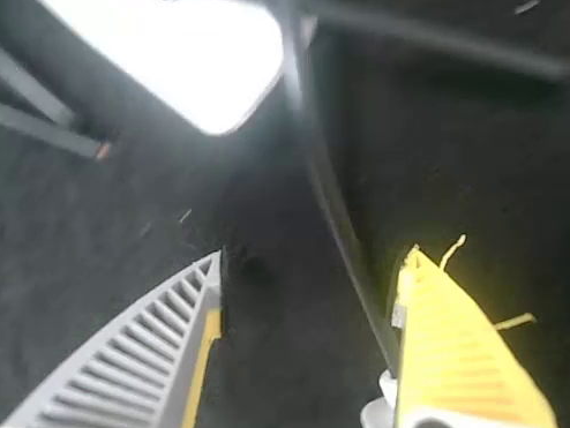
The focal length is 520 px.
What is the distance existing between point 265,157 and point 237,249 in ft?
0.074

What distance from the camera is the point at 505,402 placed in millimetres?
83

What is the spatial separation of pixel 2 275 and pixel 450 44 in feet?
0.375

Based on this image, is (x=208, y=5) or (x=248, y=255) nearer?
(x=208, y=5)

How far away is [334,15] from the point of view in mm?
112

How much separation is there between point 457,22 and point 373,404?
9.2cm

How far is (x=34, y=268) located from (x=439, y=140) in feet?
0.320

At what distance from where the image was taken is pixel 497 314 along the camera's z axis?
5.07 inches

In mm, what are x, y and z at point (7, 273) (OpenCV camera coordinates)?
(-64, 14, 122)

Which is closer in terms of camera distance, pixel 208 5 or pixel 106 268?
pixel 208 5

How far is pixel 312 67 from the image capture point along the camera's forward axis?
0.377 ft

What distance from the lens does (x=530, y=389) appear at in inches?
3.36

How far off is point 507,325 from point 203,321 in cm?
7.4

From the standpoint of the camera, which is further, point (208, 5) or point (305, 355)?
point (305, 355)

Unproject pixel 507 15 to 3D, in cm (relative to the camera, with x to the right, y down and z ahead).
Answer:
(4.9, -4.4, 11.5)

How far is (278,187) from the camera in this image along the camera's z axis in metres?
0.120

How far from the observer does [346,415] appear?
0.133 meters

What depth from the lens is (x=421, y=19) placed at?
0.114m

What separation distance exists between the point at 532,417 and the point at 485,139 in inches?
2.45

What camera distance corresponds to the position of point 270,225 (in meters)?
0.122

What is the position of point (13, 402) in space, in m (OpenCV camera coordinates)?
(-0.066, 0.046, 0.129)
